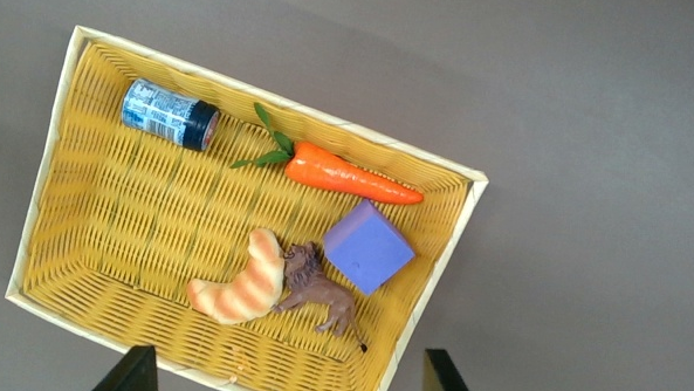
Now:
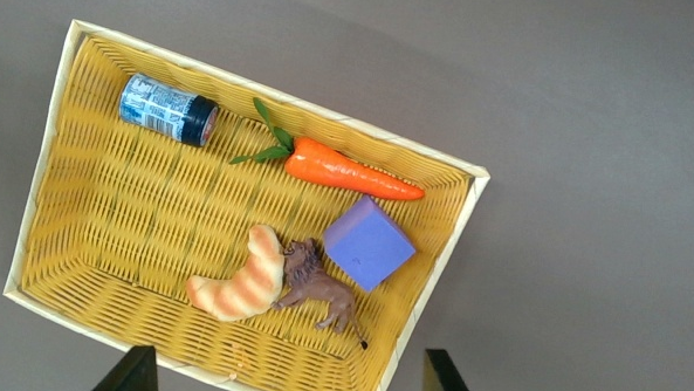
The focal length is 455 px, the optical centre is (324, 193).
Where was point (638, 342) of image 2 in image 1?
[636, 345]
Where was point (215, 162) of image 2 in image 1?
[216, 166]
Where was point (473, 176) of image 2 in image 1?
[471, 180]
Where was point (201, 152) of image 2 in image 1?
[202, 157]
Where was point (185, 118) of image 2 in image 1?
[186, 123]
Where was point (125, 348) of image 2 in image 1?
[126, 350]
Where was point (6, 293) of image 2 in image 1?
[8, 296]
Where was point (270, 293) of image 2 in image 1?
[271, 296]
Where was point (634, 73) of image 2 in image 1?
[631, 78]
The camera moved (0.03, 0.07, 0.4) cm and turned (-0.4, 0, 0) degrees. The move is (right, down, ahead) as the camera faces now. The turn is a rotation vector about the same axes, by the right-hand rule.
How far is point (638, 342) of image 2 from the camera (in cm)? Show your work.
Match in image 1: (636, 345)
Lens distortion: small
Corrected for the turn = (636, 345) rotated by (0.4, 0, 0) degrees = (635, 341)
Shift in x = 635 - 638 = -3 px, too small to triangulate
Depth by eye: about 50.9 cm
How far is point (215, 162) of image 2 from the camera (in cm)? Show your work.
Match in image 1: (216, 166)
Lens distortion: small
Corrected for the turn = (216, 166) rotated by (0.4, 0, 0) degrees = (216, 163)
Shift in x = 216 - 215 = 1 px, too small to triangulate
Depth by eye: about 47.2 cm
